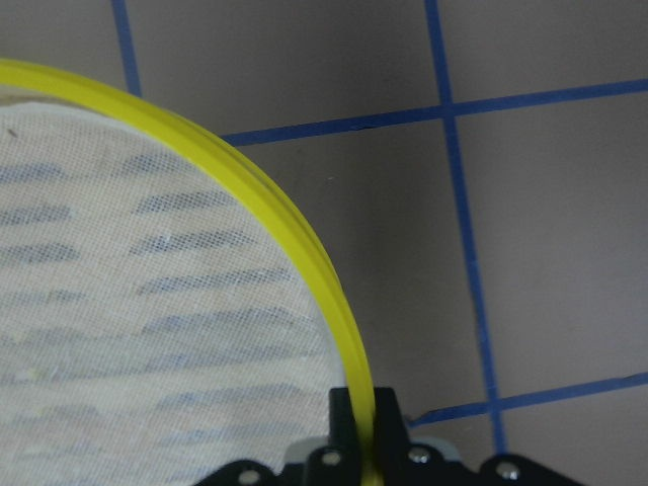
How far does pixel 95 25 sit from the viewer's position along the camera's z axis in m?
0.35

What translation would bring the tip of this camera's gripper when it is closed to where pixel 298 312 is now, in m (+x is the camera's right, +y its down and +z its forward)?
(-0.022, -0.035, 0.003)

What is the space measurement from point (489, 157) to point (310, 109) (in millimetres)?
146

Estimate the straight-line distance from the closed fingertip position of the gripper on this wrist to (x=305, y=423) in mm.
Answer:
24

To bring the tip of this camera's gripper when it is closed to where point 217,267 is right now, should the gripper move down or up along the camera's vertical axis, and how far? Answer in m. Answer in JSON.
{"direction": "up", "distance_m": 0.050}

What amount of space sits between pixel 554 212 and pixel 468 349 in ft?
0.43

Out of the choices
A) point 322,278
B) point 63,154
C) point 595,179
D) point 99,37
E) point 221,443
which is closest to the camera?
point 322,278

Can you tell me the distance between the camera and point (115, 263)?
0.17 m

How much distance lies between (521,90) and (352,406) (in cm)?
32.0

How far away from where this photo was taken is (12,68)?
0.374 feet

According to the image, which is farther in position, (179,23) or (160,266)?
(179,23)

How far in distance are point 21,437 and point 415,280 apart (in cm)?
27.0

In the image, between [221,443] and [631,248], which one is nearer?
[221,443]

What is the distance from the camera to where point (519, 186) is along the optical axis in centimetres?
37.2

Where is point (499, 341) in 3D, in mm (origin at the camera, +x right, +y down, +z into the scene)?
(136, 82, 375)

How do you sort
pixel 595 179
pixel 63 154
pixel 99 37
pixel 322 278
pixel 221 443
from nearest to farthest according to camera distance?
pixel 322 278, pixel 63 154, pixel 221 443, pixel 99 37, pixel 595 179

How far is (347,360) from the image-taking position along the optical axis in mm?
135

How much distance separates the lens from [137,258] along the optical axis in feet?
0.55

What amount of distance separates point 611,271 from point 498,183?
0.387 ft

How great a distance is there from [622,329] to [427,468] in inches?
13.74

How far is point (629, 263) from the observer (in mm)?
379

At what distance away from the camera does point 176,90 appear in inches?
13.93

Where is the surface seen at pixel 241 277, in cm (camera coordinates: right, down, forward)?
(-3.1, 1.3, 16.5)

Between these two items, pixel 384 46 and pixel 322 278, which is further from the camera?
pixel 384 46

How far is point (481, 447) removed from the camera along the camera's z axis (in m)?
0.38

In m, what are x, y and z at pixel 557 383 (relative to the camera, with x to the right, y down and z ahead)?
(0.184, 0.116, 0.379)

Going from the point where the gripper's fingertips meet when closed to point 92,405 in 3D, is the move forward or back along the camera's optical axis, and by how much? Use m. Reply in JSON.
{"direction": "forward", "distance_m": 0.019}
